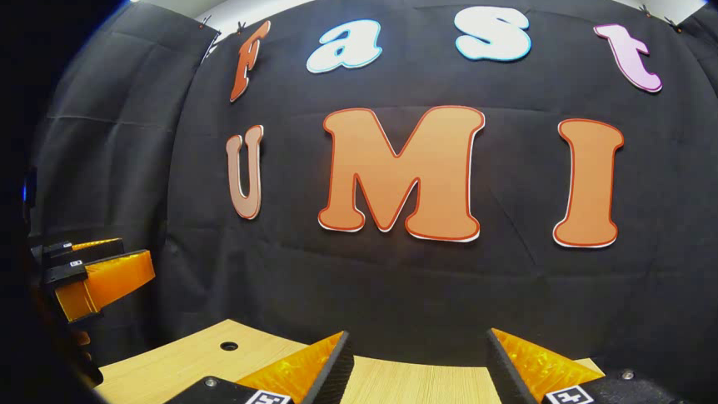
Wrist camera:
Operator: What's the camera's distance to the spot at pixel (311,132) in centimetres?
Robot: Maybe 64.6 centimeters.
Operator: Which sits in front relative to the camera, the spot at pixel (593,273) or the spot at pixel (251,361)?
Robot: Closer: the spot at pixel (593,273)
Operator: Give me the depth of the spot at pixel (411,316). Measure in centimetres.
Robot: The spot at pixel (411,316) sits about 53.9 centimeters away.
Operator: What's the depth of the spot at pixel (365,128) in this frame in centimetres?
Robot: 57.5 centimeters from the camera.
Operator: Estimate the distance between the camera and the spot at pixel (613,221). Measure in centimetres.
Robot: Approximately 35.6 centimeters.
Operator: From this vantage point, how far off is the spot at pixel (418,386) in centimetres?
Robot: About 44.5 centimeters from the camera.
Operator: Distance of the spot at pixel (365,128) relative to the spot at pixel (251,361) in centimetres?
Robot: Somewhere around 71.8 centimeters.
